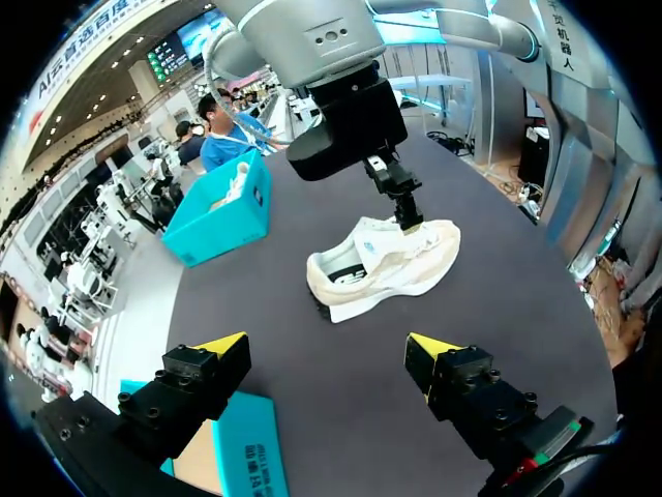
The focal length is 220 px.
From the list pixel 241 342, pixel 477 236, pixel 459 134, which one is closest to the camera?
pixel 241 342

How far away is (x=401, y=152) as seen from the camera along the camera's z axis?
67.2cm

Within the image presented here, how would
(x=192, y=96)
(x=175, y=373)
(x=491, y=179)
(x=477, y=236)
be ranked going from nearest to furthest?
(x=175, y=373), (x=477, y=236), (x=491, y=179), (x=192, y=96)

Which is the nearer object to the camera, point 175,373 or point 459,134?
point 175,373

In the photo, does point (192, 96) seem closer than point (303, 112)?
No

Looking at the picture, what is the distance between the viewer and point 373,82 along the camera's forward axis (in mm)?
131

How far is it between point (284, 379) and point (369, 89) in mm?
402

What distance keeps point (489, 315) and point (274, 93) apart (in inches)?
234.22

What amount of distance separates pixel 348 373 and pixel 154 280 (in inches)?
31.87

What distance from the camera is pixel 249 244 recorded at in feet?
1.896

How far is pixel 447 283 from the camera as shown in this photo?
347 mm

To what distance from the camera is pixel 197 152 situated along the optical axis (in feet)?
6.586

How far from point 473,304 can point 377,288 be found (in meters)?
0.177

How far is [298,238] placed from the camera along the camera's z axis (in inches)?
20.98

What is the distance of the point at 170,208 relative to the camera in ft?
4.134

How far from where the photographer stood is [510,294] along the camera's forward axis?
0.941ft

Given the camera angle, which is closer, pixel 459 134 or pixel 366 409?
pixel 366 409

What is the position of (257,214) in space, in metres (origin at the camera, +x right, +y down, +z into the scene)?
(-0.188, -0.102, 0.548)

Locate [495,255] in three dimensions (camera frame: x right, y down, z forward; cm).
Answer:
(33.3, 0.3, 34.3)

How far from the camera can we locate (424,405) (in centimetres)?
23.7

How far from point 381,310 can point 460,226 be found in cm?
25.9

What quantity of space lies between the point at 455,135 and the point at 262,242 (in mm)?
2833

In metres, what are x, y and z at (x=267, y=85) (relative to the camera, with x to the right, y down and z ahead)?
(-1.448, -3.977, 3.895)
